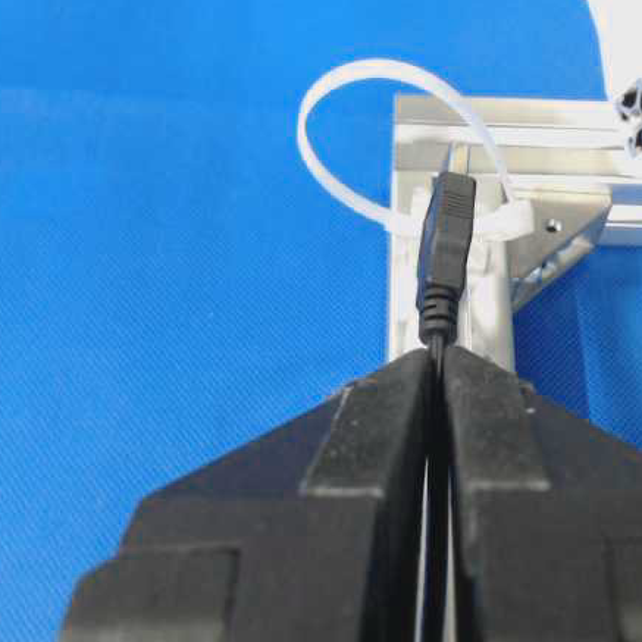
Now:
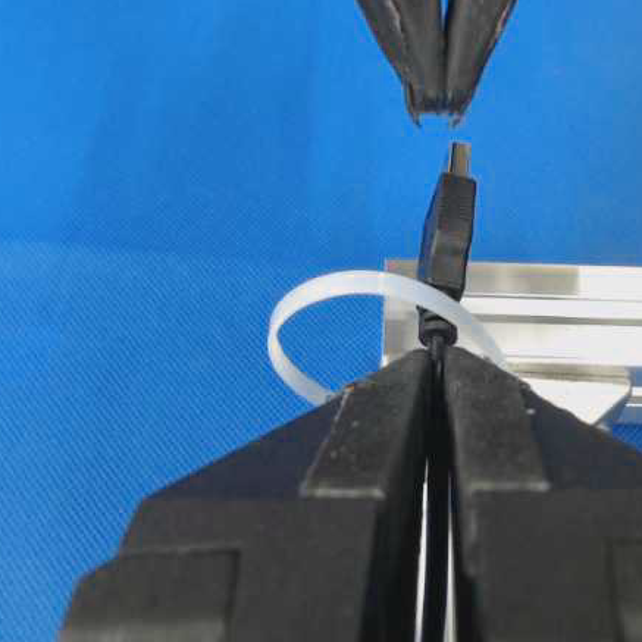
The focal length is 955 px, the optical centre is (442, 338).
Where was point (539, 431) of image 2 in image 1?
on the gripper
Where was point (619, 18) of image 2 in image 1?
out of view
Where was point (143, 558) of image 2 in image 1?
on the gripper
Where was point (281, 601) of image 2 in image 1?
on the gripper
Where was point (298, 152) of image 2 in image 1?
[309, 20]
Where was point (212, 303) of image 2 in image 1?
[234, 150]
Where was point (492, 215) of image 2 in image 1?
[488, 73]
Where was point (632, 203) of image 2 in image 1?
hidden
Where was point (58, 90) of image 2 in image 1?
out of view
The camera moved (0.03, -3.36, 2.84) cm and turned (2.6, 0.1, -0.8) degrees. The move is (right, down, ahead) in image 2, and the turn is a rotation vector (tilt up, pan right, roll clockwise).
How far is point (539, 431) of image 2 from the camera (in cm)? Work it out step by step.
In image 1: it moves with the camera, so can't triangulate
Estimated depth ≈ 10.4 cm
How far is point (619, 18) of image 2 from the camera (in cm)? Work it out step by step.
In image 1: out of view, so can't triangulate
Estimated depth ≈ 32.7 cm
